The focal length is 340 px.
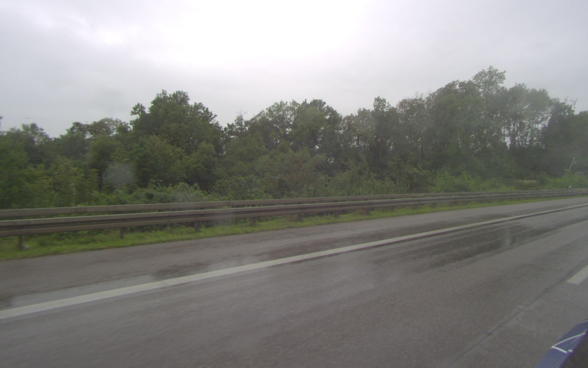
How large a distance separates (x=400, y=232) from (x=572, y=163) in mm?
84165

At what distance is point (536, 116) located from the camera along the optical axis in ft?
257

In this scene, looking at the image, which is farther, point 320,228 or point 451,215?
point 451,215

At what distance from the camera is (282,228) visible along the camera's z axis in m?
10.9

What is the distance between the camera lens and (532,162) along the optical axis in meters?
79.4

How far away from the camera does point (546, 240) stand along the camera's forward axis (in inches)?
346

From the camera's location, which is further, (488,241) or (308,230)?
(308,230)

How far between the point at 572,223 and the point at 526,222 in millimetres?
1450

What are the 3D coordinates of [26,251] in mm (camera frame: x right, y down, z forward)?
(-5483, 1323, 6912)

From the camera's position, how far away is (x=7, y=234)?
683 cm

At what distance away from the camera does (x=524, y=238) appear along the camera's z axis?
8.73 meters

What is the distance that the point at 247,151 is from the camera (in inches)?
1933

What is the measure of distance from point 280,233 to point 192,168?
4444cm

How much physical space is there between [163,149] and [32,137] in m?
47.0

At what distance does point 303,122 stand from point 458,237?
208 feet

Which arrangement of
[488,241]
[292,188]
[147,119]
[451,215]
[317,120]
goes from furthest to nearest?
[317,120]
[147,119]
[292,188]
[451,215]
[488,241]

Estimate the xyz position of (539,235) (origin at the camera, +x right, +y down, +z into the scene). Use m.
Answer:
(6.69, 1.35, 9.44)

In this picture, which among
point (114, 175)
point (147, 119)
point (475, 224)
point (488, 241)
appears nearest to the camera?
point (488, 241)

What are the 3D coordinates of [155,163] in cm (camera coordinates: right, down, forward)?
(-1792, -255, 4357)

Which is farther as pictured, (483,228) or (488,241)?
(483,228)

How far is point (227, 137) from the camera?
77636mm

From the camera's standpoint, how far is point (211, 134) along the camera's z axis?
211 feet

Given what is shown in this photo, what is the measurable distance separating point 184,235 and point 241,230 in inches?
64.3
